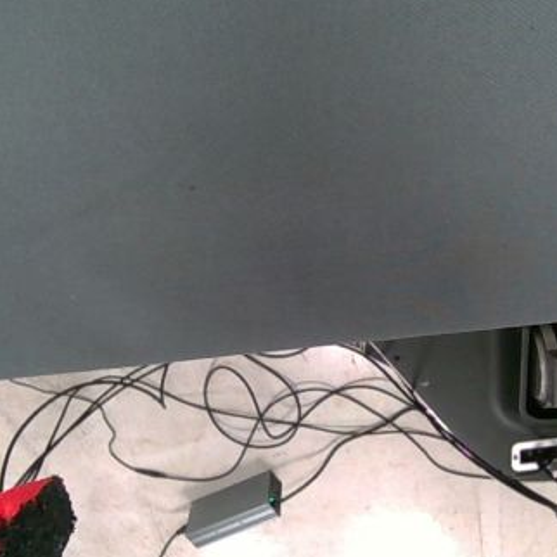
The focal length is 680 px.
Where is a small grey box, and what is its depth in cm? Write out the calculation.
Pixel: (244, 504)
Endpoints: (188, 526), (281, 490)
Size in the image = sqrt((281 - 188)^2 + (526 - 490)^2) = 100 px
Actual size: about 23.1 cm
Depth = focal length * actual size / size in the image = 680 * 23.1 / 100 = 157.1 cm
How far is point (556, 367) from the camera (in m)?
0.865
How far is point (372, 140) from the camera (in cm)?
20.0
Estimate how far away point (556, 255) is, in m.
0.223
